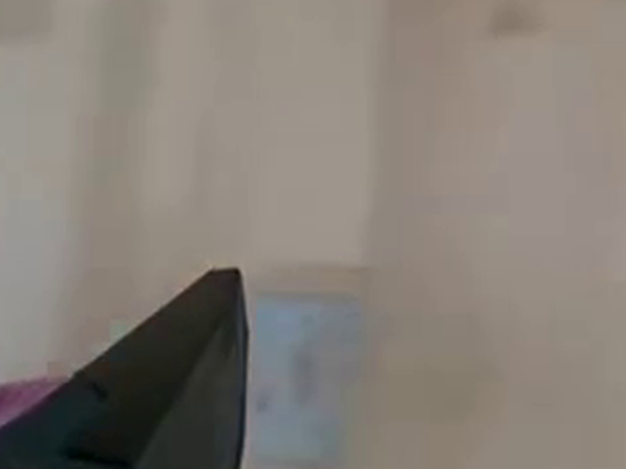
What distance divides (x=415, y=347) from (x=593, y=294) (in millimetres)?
71

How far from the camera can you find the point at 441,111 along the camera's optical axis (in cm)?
33.6

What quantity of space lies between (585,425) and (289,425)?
11.2 cm

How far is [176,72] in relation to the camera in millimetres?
358

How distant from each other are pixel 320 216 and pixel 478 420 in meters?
0.099

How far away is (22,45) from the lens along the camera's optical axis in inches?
14.67

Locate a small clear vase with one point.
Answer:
(305, 368)

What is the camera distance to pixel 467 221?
33.0 centimetres

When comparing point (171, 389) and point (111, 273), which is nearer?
point (171, 389)

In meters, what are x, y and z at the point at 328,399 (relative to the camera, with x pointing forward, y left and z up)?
(0.332, -0.007, -0.063)

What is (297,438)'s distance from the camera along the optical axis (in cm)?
33.3

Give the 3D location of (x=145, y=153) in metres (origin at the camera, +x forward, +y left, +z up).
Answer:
(0.357, 0.069, 0.034)

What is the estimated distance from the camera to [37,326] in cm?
35.8

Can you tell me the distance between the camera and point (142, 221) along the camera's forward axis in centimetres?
35.4

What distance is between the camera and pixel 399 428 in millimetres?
326

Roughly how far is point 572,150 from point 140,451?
29.0cm
